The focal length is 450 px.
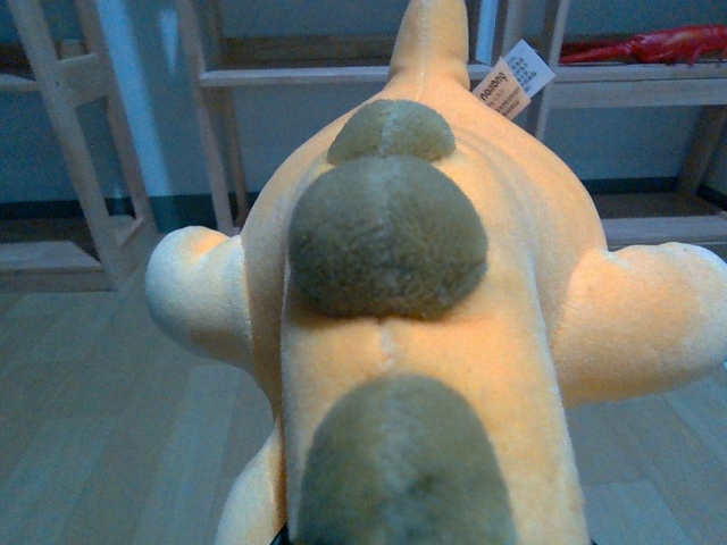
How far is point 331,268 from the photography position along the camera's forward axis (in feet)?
0.223

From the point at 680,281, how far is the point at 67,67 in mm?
1237

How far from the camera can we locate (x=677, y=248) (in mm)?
134

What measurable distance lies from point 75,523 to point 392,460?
0.754 metres

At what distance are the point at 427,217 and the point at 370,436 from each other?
3.3 cm

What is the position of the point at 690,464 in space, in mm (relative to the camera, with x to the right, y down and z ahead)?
(495, 284, 678)

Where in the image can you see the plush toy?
(420, 342)

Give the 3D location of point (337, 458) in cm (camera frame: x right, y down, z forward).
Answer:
(-0.4, 2.7, 6.7)

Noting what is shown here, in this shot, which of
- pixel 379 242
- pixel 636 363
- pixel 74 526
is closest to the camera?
pixel 379 242

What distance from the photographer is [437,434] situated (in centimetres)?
6.6

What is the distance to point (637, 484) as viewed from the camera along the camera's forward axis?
0.650 metres

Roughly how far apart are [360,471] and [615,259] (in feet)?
0.339

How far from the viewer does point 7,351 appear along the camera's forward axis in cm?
92.4

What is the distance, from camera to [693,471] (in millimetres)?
670

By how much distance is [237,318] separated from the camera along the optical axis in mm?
131

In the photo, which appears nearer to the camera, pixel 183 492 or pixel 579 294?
pixel 579 294

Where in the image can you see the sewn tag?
[517, 77]

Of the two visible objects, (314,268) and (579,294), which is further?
(579,294)

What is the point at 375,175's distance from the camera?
71 mm
